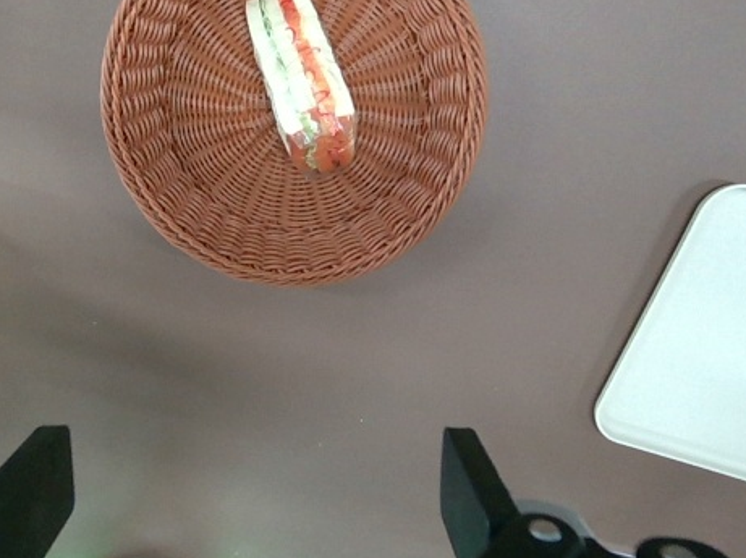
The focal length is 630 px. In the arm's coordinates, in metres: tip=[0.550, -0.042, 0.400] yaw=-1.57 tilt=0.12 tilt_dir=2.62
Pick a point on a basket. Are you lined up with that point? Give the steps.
Basket: pixel (175, 227)
Spot straight below the gripper: (317, 177)
Gap right in the picture: about -0.114 m
Gap up in the picture: about -0.034 m
Picture right, in the arm's axes = (cos(yaw), sin(yaw)) = (cos(-1.57), sin(-1.57)) = (0.001, -1.000)
Picture up, in the arm's axes = (-sin(yaw), cos(yaw)) = (1.000, 0.001)
Move = gap right * picture right + gap up * picture up = -0.114 * (0.001, -1.000) + (-0.034) * (1.000, 0.001) = (-0.034, 0.114) m
New position = tip + move = (0.550, -0.042) + (-0.034, 0.114) = (0.516, 0.072) m
Length of the move = sqrt((-0.034)^2 + 0.114^2) = 0.119 m
Lined up (within 0.02 m)? 0.119 >= 0.02, so no
